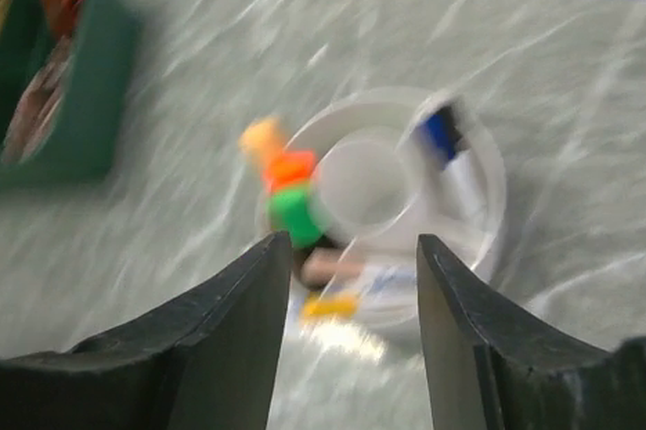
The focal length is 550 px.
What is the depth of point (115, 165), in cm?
52.2
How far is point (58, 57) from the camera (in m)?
0.495
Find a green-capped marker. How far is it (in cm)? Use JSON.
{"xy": [291, 202], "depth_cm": 32.8}
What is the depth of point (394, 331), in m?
0.325
